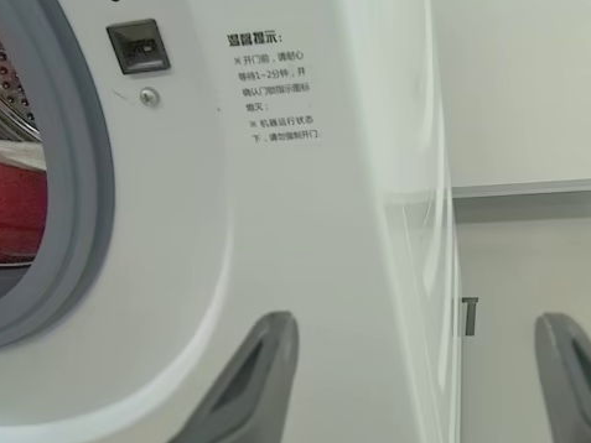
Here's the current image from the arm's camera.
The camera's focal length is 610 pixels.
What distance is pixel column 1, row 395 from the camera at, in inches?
I'd say 16.6 in.
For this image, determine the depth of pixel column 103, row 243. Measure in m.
About 0.333 m from the camera.
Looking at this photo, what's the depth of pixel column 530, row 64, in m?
It's about 0.795 m away.
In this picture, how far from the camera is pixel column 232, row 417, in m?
The depth is 0.082 m.
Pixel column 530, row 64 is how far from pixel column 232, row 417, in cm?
That's roughly 81.7 cm.
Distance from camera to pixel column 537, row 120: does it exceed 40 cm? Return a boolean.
true
